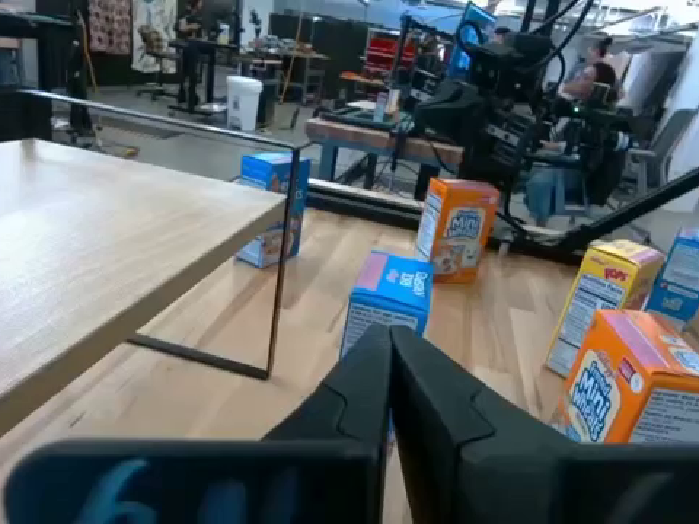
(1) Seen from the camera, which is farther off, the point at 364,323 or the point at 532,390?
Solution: the point at 532,390
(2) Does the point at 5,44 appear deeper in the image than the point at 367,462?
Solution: yes
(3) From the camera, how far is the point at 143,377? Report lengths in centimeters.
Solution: 34.6 cm
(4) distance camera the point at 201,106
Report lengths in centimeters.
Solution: 571.5 cm
